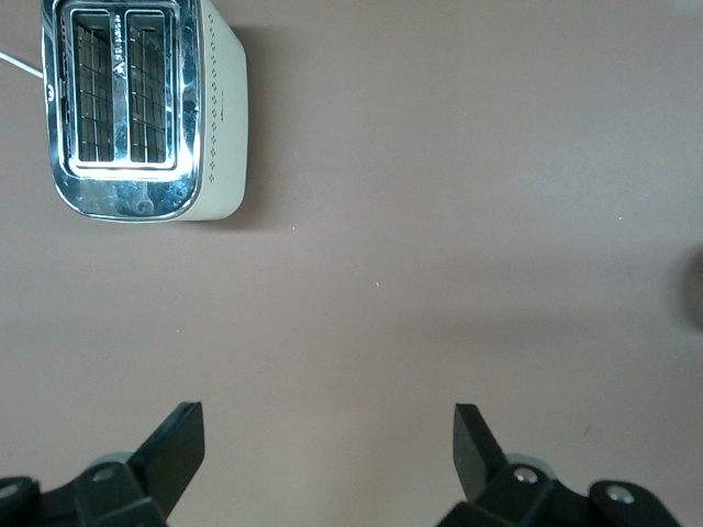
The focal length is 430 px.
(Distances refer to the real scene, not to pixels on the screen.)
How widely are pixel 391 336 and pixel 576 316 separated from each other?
260 mm

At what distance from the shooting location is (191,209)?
1.407 feet

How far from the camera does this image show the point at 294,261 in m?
0.595

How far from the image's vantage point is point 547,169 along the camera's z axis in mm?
569

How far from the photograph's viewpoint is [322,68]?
0.561 metres

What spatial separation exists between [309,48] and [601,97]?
39.0cm

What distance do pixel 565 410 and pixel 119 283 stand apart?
66.7cm

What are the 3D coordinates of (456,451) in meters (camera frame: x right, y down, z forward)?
(0.036, 0.066, 0.152)

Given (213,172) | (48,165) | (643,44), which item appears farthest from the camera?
(48,165)

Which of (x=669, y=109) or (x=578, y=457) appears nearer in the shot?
(x=669, y=109)

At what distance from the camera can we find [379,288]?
1.955 ft

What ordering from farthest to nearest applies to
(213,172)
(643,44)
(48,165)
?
(48,165) > (643,44) > (213,172)

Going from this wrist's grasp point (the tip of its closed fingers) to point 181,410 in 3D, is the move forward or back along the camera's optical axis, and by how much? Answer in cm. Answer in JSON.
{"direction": "back", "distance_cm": 1.9}

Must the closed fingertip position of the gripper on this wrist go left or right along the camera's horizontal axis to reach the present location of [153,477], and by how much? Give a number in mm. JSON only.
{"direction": "left", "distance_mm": 46}

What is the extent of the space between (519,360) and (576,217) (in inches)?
8.38

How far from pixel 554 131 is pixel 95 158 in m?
0.550

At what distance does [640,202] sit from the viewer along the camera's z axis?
571 millimetres

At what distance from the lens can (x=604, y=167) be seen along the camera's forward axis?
0.566 m

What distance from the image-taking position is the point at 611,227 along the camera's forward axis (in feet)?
1.889

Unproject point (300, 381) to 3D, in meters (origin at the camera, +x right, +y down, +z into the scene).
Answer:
(-0.079, 0.164, 0.616)

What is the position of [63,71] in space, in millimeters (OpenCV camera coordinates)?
(-279, -188, 404)

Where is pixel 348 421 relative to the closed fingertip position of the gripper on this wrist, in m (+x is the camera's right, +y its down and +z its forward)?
(0.001, 0.161, 0.457)

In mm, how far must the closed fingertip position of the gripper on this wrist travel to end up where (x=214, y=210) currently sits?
388

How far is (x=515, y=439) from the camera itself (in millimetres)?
618

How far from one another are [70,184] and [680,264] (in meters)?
0.750

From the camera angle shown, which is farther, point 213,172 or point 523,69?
point 523,69

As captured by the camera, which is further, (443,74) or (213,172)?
(443,74)
